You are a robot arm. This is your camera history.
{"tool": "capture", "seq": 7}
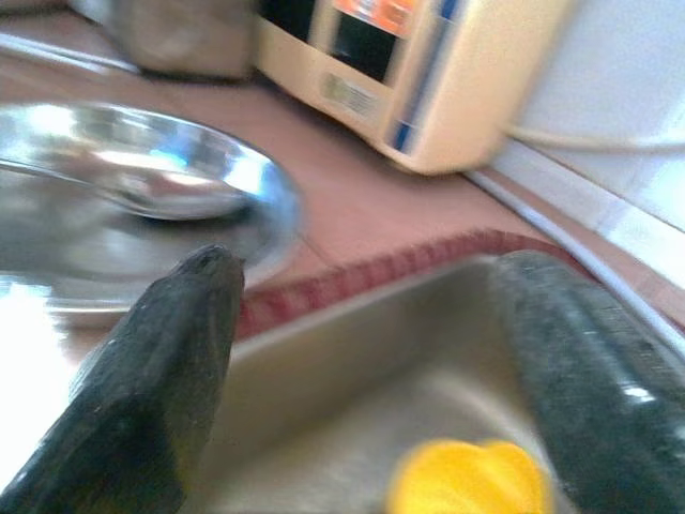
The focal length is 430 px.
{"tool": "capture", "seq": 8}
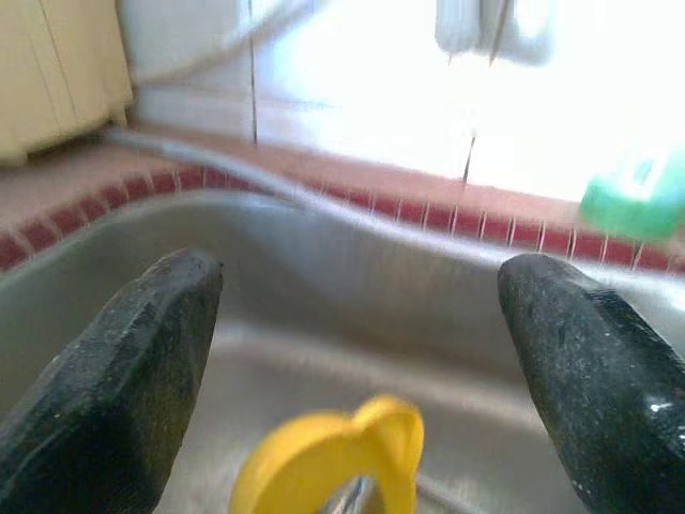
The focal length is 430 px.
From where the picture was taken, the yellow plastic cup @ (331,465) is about 22.9cm away.
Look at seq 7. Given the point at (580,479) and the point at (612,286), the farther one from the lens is the point at (612,286).
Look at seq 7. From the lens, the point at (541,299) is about 7.6cm away.
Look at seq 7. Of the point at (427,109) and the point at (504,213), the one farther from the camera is the point at (504,213).
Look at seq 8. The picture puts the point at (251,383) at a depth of 33.7cm.
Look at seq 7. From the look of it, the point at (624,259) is 34.1cm from the camera.
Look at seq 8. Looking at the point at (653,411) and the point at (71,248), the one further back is the point at (71,248).
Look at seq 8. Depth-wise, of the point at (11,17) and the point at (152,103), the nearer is the point at (11,17).
